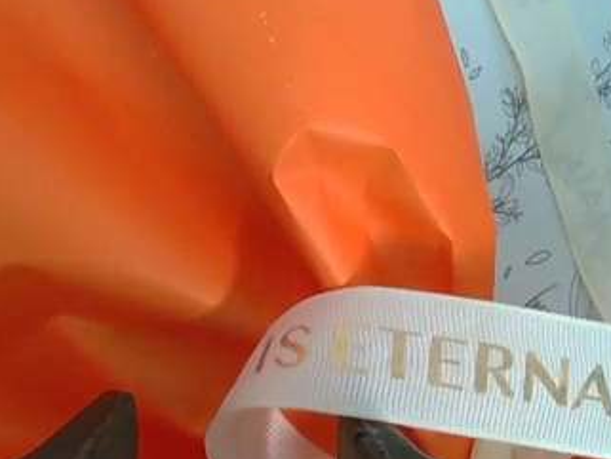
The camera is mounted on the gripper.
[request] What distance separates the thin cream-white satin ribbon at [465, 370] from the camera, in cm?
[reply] 13.4
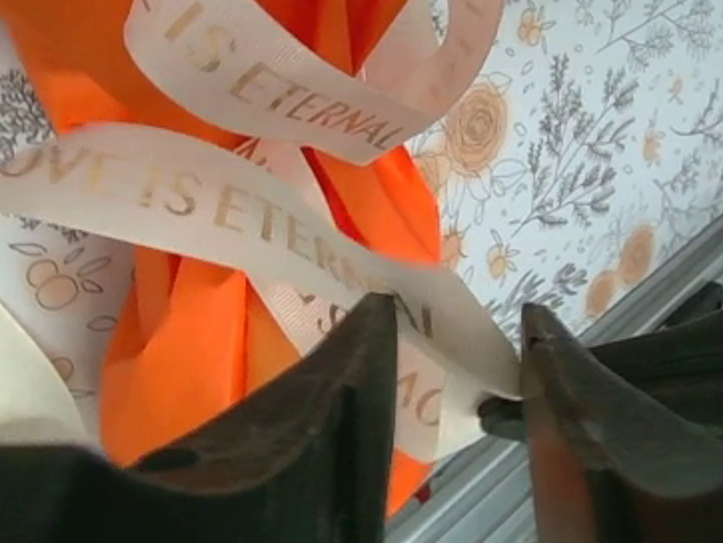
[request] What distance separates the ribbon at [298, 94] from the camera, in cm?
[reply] 15.7
